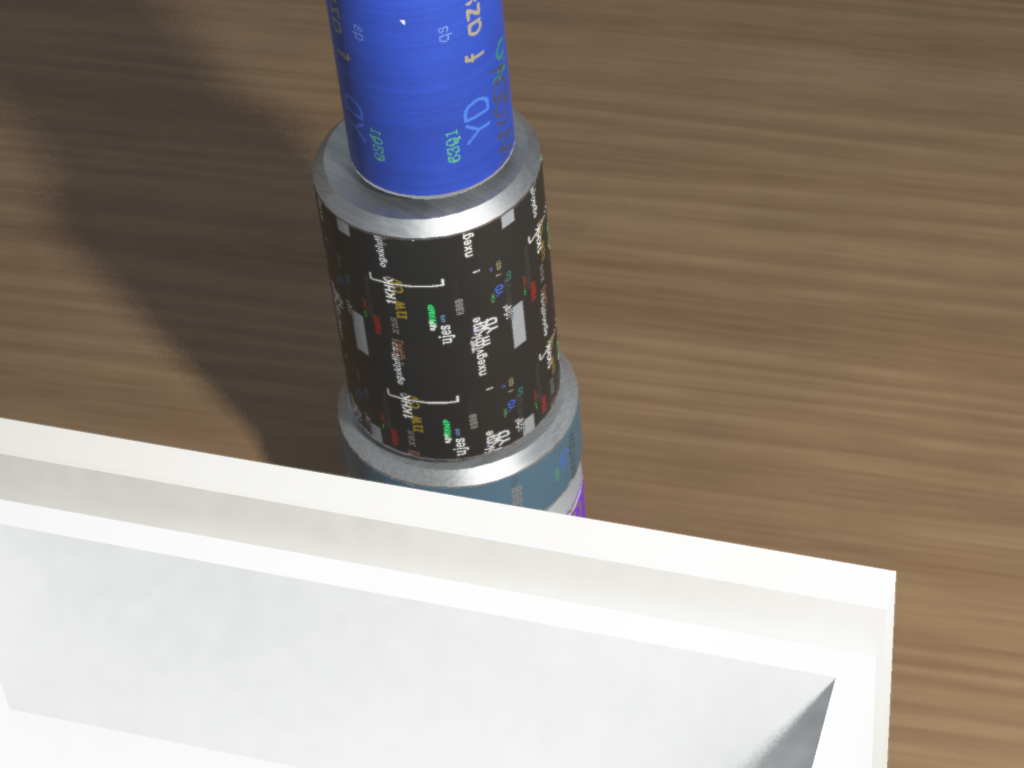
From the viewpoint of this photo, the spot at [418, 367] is eight hundred sixty-two millimetres away.
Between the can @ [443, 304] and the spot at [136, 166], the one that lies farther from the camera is the spot at [136, 166].
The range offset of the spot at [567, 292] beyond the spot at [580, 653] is four hundred millimetres.
